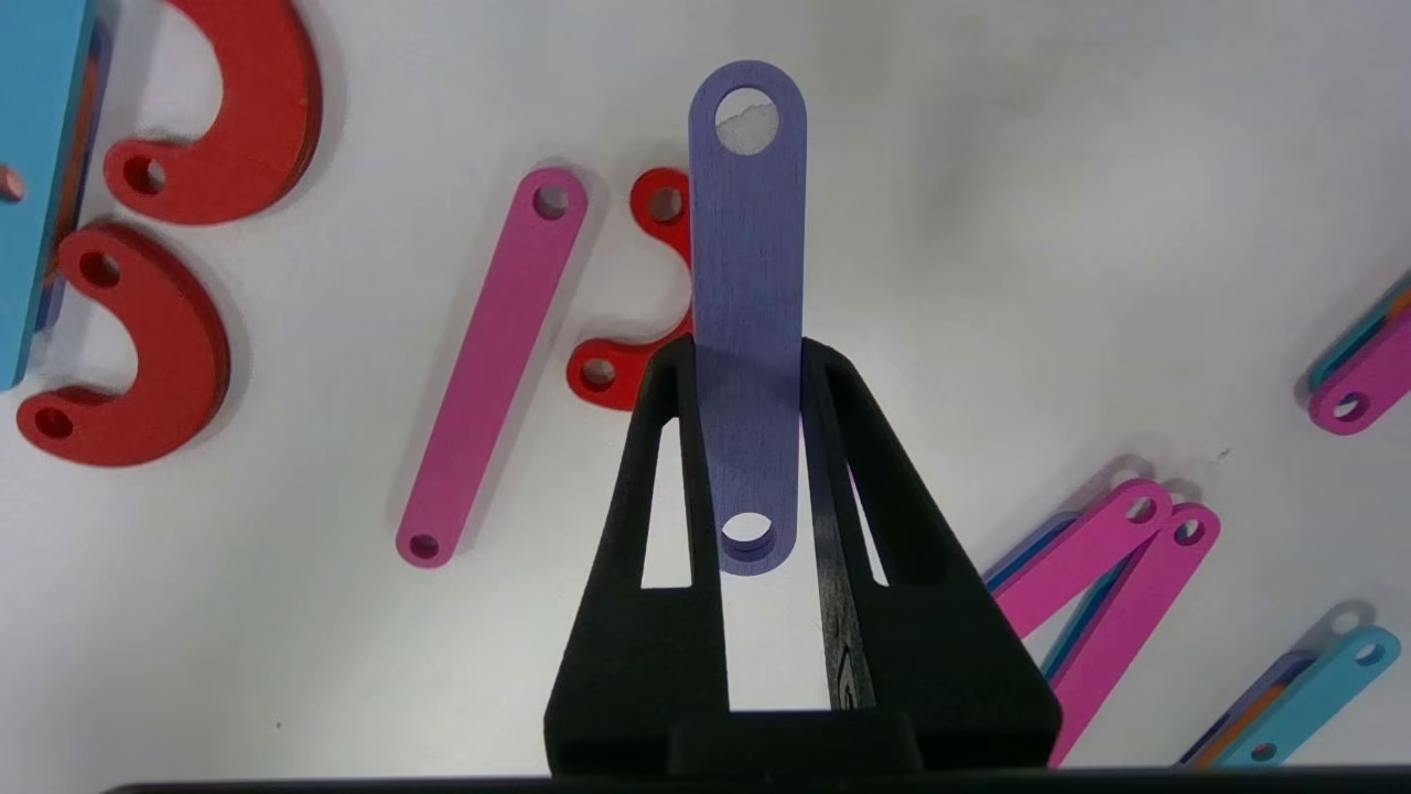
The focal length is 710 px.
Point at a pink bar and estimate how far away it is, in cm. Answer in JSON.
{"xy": [536, 235], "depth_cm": 18.7}
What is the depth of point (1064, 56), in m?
0.183
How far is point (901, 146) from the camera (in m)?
0.189
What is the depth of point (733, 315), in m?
0.125
